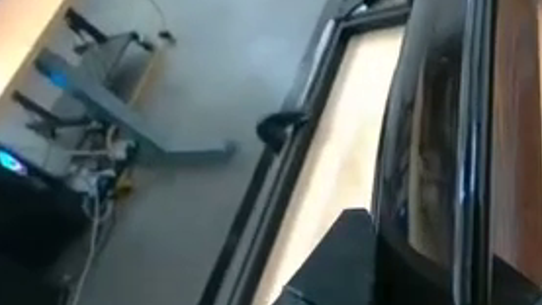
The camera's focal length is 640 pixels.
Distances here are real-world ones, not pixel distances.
Q: distance between the spot at column 253, row 262 and the spot at column 484, row 106? A rough figure will do.
2 ft
Is the spot at column 253, row 262 nearer the camera than the spot at column 132, row 165 is?
yes
the depth at the spot at column 89, row 261? A rough figure will do.
9 ft
Say which is more distant from the camera: the spot at column 484, row 106 or the spot at column 6, row 219.
the spot at column 6, row 219
Check which of the spot at column 116, row 59 and the spot at column 192, row 192 is farther from the camera.
the spot at column 116, row 59
Tell me how far it is between the spot at column 89, row 261 and the spot at column 6, row 219. A rough figure will do.
1 ft
